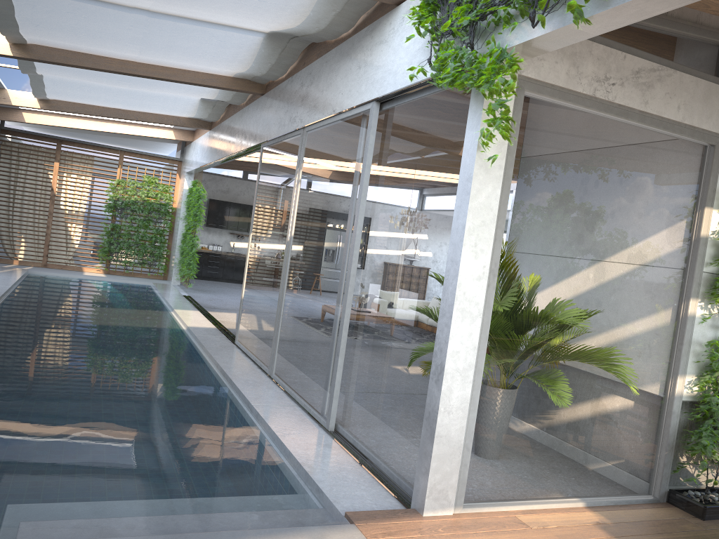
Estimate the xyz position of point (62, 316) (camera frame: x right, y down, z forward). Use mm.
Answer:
(-4309, 687, 9023)

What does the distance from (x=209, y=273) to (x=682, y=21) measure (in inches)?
588

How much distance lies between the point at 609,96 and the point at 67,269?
1418 centimetres

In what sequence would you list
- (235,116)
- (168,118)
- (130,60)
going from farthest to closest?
(168,118), (235,116), (130,60)

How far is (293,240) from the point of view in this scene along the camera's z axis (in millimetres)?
6601

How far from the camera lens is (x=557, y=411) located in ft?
13.4

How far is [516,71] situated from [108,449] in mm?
3536

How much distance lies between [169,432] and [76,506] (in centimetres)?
138

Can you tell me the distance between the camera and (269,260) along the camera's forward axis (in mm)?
7365

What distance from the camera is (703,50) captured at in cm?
430

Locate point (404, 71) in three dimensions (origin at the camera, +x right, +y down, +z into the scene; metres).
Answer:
(0.33, -1.45, 4.56)

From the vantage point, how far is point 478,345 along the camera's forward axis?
3727 mm

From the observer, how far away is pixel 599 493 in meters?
4.28

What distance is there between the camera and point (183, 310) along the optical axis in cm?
1098

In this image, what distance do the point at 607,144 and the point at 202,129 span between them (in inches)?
390

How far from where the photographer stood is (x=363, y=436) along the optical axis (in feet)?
15.5

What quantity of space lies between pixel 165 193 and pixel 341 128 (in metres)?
11.1

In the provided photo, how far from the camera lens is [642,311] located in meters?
4.29

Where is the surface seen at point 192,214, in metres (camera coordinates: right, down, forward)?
(-3.74, -1.24, 13.96)

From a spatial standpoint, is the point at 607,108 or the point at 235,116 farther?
the point at 235,116

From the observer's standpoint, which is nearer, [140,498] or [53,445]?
[140,498]

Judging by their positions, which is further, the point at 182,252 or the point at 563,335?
the point at 182,252

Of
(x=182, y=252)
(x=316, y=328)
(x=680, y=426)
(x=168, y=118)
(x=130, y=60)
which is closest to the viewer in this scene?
(x=680, y=426)
